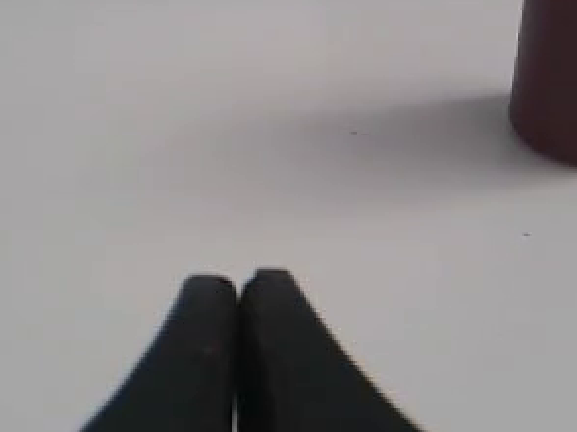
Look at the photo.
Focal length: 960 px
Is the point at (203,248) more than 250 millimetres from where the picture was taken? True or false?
True
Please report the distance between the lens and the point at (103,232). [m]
Approximately 0.401 metres.
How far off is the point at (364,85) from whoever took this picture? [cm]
That's 48.6 centimetres.
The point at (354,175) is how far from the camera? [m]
0.429 metres from the camera.
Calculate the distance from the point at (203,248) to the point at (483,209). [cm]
It's about 11.8 centimetres.
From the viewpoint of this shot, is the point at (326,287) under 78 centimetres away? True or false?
True
